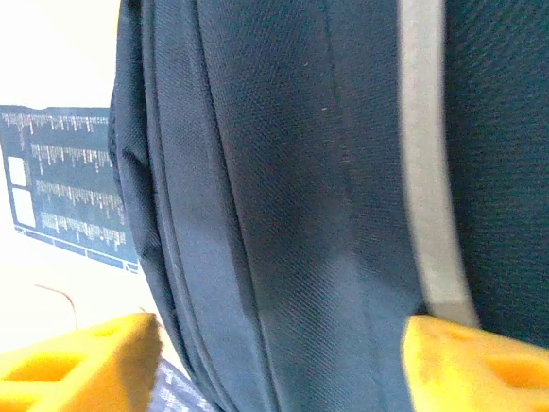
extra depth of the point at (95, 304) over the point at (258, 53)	23.1 cm
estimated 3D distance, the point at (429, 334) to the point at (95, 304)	32.2 cm
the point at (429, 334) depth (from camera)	8.1 cm
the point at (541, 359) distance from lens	6.9 cm
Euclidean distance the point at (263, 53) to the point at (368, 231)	5.6 cm
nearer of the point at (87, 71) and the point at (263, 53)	The point at (263, 53)
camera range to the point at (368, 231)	9.8 cm
